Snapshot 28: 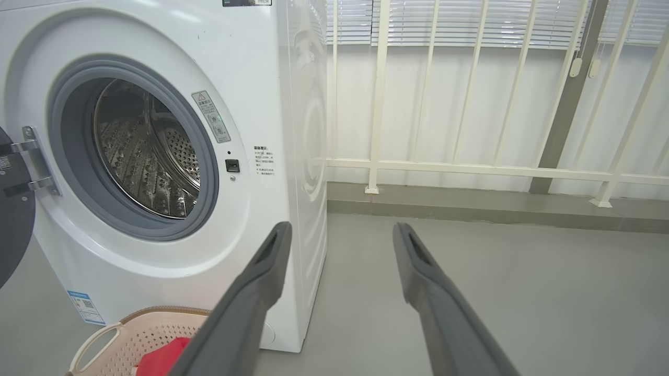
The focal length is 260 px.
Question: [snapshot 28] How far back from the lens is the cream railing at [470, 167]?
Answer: About 118.4 centimetres.

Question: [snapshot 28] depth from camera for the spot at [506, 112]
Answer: About 113.3 centimetres.

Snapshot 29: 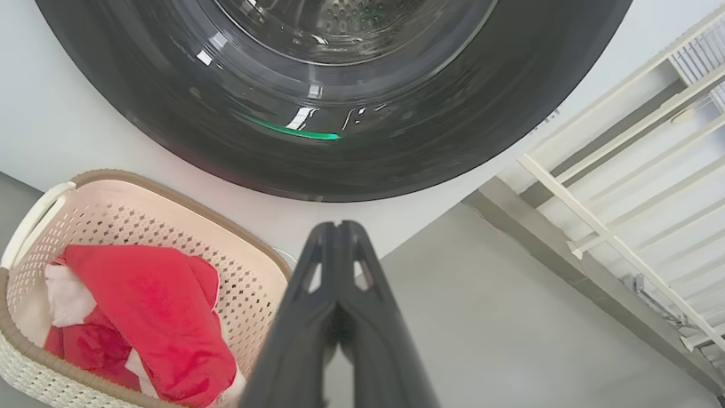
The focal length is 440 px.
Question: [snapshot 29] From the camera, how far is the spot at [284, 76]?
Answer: About 43.0 centimetres.

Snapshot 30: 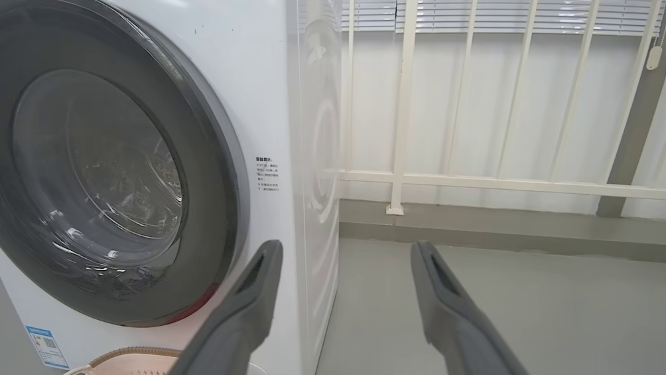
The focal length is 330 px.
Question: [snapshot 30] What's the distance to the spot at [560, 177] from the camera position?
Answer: About 123.4 centimetres.

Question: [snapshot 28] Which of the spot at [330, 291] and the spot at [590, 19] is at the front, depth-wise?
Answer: The spot at [330, 291].

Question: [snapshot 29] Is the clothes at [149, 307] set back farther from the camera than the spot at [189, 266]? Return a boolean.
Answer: False

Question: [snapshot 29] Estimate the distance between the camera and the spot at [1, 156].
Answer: About 46.7 centimetres.

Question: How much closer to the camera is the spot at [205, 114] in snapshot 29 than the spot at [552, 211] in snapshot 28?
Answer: 73.8 centimetres.

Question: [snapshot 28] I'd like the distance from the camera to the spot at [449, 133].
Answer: About 120.5 centimetres.

